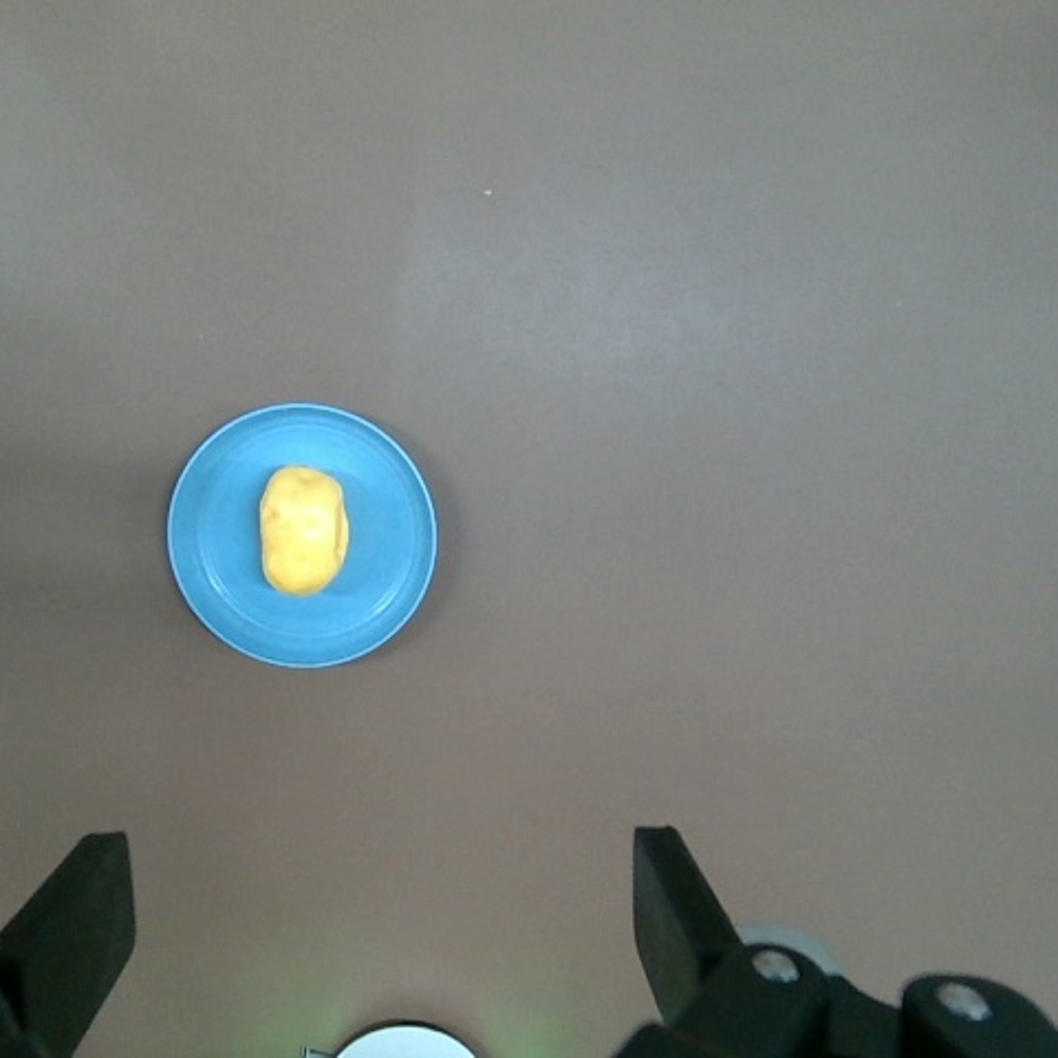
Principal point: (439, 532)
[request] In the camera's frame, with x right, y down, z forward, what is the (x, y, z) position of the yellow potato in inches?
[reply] (-3.7, -0.1, 23.6)
